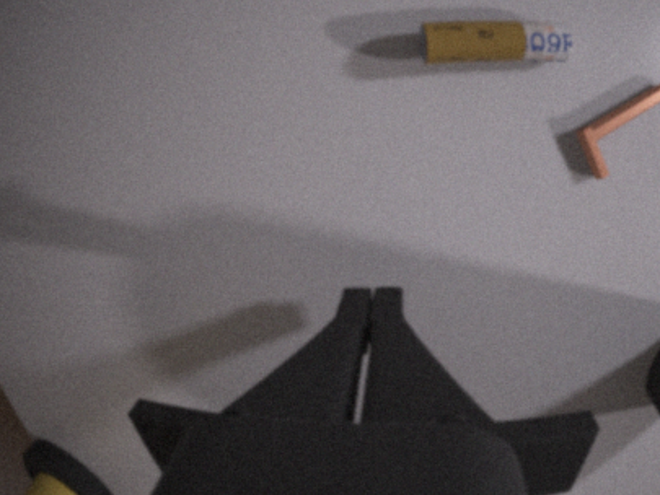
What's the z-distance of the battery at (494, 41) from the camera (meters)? 0.095 meters from the camera.
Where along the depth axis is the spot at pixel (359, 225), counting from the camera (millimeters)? Roughly 132 millimeters.
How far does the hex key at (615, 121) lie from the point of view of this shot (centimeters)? The hex key at (615, 121) sits about 10.2 centimeters away.
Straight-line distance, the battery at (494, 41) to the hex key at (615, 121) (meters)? My estimate is 0.057 meters.
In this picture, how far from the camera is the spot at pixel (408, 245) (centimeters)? Depth: 13.3 centimeters.
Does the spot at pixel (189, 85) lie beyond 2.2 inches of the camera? yes
